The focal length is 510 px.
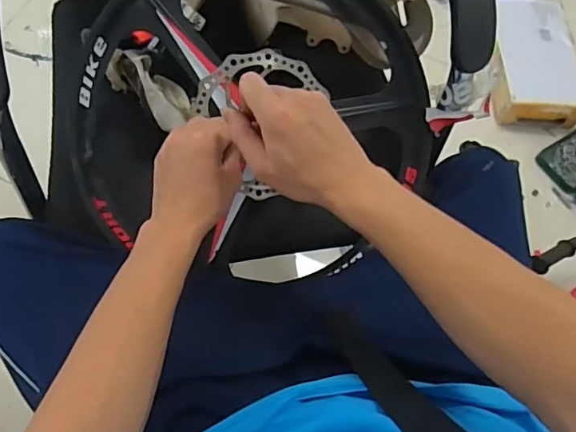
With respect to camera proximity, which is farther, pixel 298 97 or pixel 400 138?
pixel 400 138

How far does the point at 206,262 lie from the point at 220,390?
0.571 ft

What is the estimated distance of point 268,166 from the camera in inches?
15.90

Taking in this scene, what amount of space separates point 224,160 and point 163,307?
161 mm

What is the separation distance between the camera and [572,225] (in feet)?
3.991

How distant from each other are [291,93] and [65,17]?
0.524 metres

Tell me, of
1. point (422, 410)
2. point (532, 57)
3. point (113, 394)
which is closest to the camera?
point (113, 394)

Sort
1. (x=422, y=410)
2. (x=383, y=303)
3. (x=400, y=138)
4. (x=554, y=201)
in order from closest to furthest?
1. (x=422, y=410)
2. (x=383, y=303)
3. (x=400, y=138)
4. (x=554, y=201)

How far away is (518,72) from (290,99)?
3.961 feet

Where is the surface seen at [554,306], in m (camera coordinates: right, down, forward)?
(0.157, 0.054, 0.311)

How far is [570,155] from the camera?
131.0 cm

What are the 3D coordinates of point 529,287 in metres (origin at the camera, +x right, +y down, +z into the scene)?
(0.146, 0.045, 0.321)

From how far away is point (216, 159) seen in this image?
0.444 meters

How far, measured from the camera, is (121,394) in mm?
325

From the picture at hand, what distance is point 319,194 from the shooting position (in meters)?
0.400

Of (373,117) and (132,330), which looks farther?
(373,117)

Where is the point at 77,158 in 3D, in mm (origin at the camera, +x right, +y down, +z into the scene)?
(-232, -63, 540)

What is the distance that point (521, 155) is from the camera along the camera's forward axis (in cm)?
128.5

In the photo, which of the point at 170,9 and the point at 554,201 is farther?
the point at 554,201

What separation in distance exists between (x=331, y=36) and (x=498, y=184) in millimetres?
317

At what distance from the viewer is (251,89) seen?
1.307ft

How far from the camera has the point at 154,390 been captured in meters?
0.355

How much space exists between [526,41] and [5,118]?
1.316 meters
